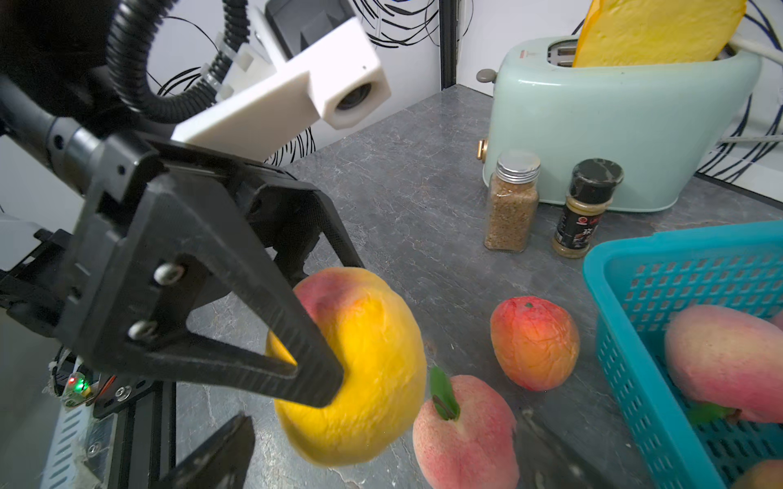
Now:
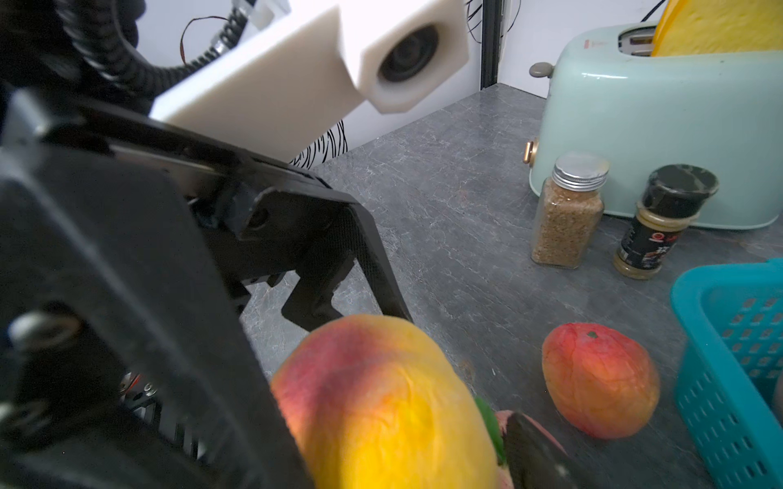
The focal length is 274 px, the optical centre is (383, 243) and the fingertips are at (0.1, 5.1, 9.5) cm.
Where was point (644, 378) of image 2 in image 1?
[567, 336]
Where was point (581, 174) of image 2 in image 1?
[518, 169]
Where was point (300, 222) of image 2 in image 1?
[280, 207]
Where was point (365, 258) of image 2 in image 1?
[329, 231]
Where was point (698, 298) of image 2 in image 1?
[602, 268]
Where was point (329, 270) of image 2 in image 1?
[301, 243]
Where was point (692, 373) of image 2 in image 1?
[603, 330]
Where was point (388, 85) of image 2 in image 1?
[340, 112]
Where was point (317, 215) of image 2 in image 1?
[291, 201]
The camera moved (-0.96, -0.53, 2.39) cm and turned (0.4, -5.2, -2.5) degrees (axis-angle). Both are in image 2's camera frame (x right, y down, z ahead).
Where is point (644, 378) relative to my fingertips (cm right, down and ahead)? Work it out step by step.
Match in image 1: (567, 336)
Lens distortion: small
Without the rotation = (567, 336) rotated by (-0.4, 5.2, 2.5) degrees = (601, 354)
Disparity in x = 601 - 644 = -43 px
Pixels from centre = 601 - 383 = 218 px
Depth = (focal length * move right - pixels from centre * move ahead) / disparity = (274 * (-0.96) - 218 * 2.39) / (-43) = (-263.04 - 521.02) / (-43) = -784.06 / (-43) = 18.2 cm
Right of the camera ≈ 17.5 cm
Down from the camera ≈ 8.4 cm
From the fingertips = (right, down, depth) - fingertips = (17.5, 8.4, 18.2) - (0.1, 5.1, 9.5) = (17.4, 3.3, 8.7) cm
Between the fingers? no
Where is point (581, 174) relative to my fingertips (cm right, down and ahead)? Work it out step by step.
Match in image 1: (518, 169)
Lens distortion: small
Without the rotation = (518, 169) rotated by (-0.4, 5.2, 2.5) degrees = (553, 174)
Disparity in x = 553 - 581 = -28 px
Pixels from centre = 553 - 383 = 170 px
Depth = (focal length * move right - pixels from centre * move ahead) / disparity = (274 * (-0.96) - 170 * 2.39) / (-28) = (-263.04 - 406.3) / (-28) = -669.34 / (-28) = 23.9 cm
Right of the camera ≈ 17.3 cm
Down from the camera ≈ -5.6 cm
From the fingertips = (right, down, depth) - fingertips = (17.3, -5.6, 23.9) - (0.1, 5.1, 9.5) = (17.2, -10.7, 14.4) cm
Between the fingers? no
